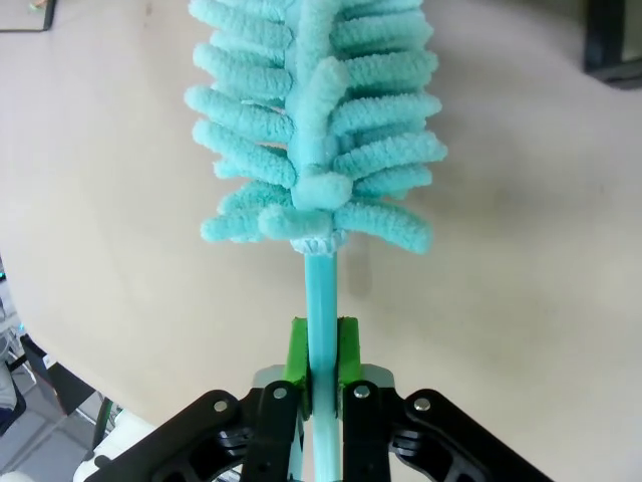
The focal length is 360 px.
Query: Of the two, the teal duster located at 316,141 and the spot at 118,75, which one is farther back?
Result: The spot at 118,75.
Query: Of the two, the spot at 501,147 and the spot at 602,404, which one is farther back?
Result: The spot at 602,404.
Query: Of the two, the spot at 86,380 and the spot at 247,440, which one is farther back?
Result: The spot at 86,380.
